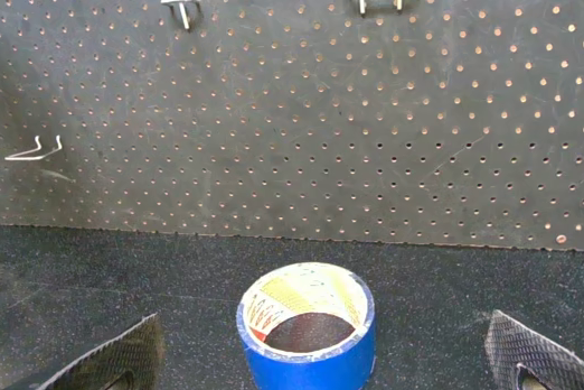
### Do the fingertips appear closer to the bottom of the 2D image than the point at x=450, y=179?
Yes.

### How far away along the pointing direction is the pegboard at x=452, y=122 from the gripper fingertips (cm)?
Counting only the direction the gripper points, the pegboard at x=452, y=122 is ahead of the jaw tips by 23.6 centimeters.

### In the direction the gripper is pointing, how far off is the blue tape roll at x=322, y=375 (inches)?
The remaining forward travel before the fingers are even with the blue tape roll at x=322, y=375 is 2.6 inches.

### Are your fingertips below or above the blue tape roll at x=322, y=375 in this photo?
In the photo, the fingertips are above the blue tape roll at x=322, y=375.

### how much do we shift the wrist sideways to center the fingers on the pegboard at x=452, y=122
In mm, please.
The arm's lateral step to align the jaws with the pegboard at x=452, y=122 is 104 millimeters to the right.

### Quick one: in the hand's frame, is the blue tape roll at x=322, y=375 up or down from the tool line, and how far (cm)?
The gripper's vertical error to the blue tape roll at x=322, y=375, expressed in its own frame, is 11.4 centimeters down.

